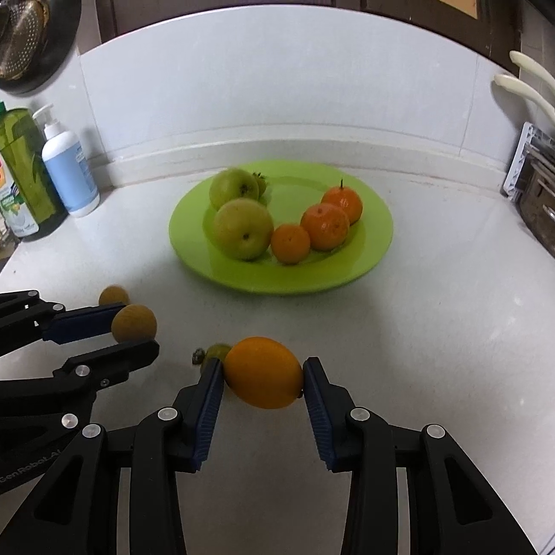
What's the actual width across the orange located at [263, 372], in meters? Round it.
Around 0.04 m
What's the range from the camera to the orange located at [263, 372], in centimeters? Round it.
Around 11 cm
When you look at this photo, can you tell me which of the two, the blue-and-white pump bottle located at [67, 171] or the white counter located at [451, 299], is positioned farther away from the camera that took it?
The blue-and-white pump bottle
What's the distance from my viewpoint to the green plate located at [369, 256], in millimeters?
Around 203 mm
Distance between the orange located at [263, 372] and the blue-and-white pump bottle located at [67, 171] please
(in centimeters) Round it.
Around 37 cm
